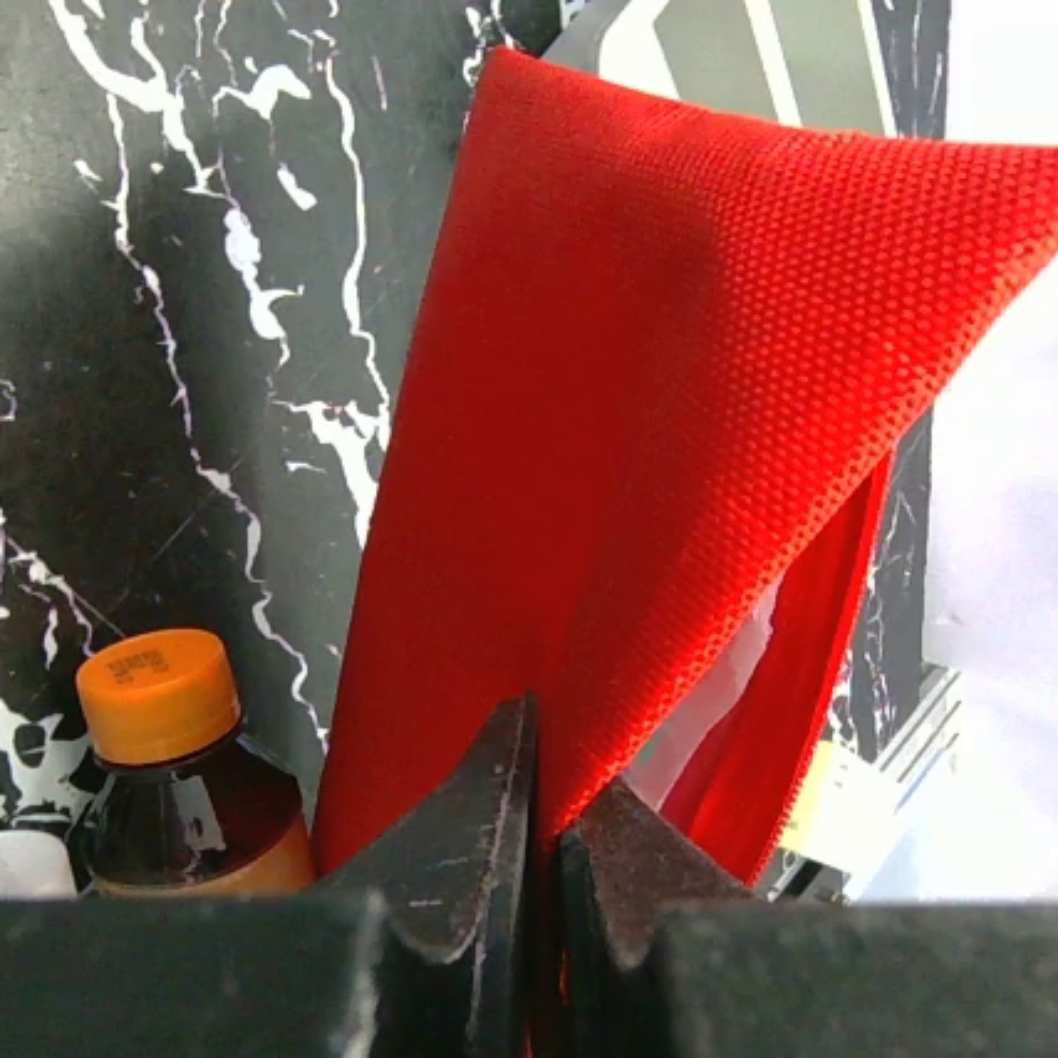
<question>How much distance separates the camera from the small red cloth pouch? Tell me briefly.</question>
<answer>About 9.7 centimeters.</answer>
<question>Before I do anything, I need to know how wide the orange cap is. Tell me briefly.</question>
<answer>Around 2.7 centimeters, I'd say.</answer>
<question>Straight-line distance, the brown bottle at [196, 818] to the orange cap at [159, 695]? Tell me briefly.</question>
<answer>Roughly 2.7 centimeters in a straight line.</answer>
